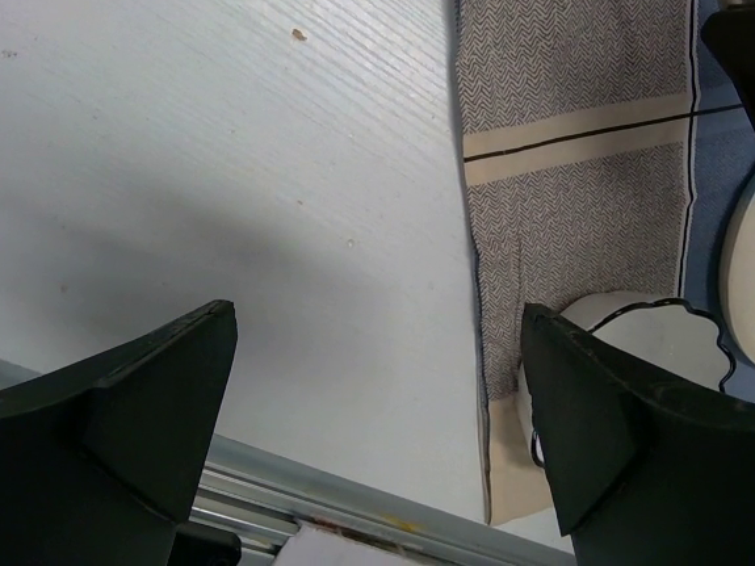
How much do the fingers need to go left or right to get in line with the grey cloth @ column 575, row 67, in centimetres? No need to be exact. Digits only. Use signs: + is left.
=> -10
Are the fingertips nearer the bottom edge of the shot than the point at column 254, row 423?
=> no
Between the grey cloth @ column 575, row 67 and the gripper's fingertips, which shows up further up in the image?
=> the grey cloth @ column 575, row 67
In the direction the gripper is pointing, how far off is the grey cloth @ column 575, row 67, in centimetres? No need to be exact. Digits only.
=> 17
